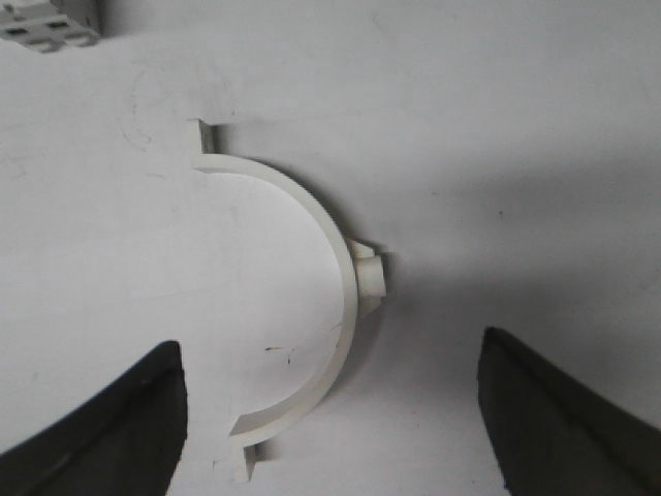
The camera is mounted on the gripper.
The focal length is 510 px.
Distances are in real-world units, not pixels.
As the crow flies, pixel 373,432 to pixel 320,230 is 9.4 cm.
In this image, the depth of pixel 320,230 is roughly 23.2 cm.
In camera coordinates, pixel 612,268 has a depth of 22.5 cm.
